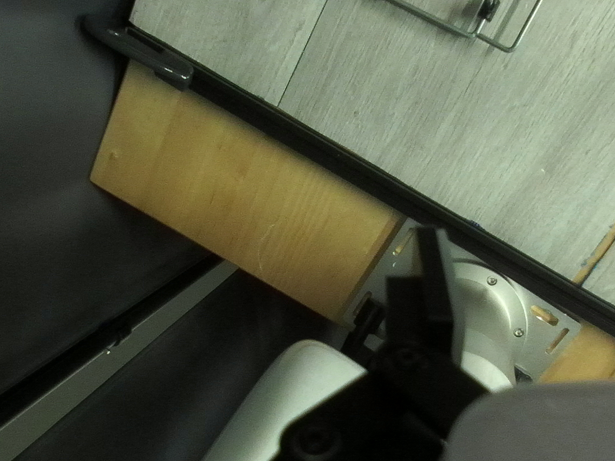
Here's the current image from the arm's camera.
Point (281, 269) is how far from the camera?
57.5 cm
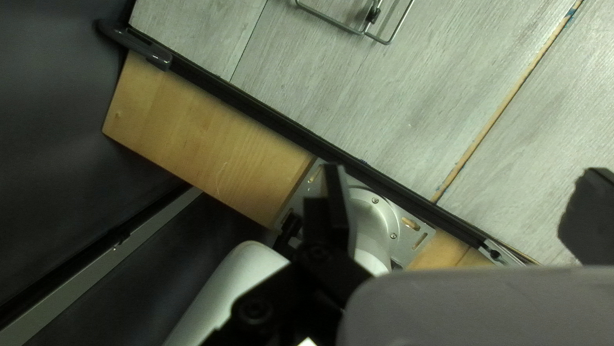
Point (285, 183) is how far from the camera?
54.8 cm
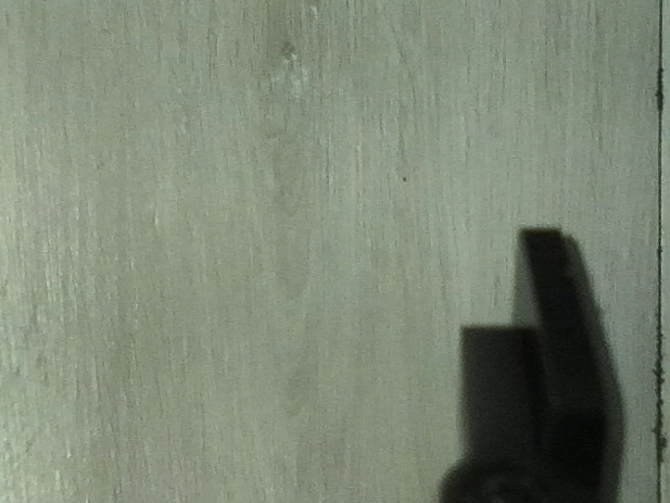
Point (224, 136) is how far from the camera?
49.1 cm
